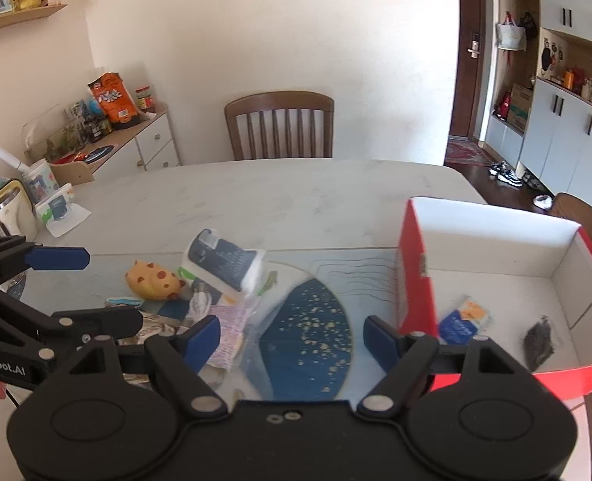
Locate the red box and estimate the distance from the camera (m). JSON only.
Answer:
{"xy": [415, 282], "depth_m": 0.252}

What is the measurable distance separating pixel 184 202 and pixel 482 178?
2.356 meters

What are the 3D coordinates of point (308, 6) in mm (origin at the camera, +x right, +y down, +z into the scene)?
(50, -896, 847)

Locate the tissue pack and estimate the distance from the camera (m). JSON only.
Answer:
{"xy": [222, 265], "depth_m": 0.328}

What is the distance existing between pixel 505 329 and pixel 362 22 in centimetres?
113.1

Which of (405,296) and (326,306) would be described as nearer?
(405,296)

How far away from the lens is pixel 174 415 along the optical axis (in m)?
0.048

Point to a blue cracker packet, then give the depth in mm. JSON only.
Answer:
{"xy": [462, 321], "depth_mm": 281}

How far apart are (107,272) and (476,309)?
0.533 metres

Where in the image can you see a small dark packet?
[538, 341]

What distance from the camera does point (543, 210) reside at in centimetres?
164.6

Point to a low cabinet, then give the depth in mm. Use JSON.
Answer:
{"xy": [116, 145], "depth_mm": 810}

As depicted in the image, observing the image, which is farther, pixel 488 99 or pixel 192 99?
pixel 488 99

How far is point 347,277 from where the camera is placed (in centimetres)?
37.0

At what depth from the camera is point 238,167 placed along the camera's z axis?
624 millimetres

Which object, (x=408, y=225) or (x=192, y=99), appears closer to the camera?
(x=408, y=225)

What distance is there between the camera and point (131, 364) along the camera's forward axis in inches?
3.02

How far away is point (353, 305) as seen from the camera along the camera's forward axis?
1.098ft

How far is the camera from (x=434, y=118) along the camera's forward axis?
112.5 centimetres

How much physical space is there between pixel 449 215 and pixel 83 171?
896 mm

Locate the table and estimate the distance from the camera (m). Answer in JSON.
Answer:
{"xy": [300, 196], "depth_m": 0.518}

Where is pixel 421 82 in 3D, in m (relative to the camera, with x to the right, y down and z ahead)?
(0.528, -0.674, 1.023)

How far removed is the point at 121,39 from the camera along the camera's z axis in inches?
34.47
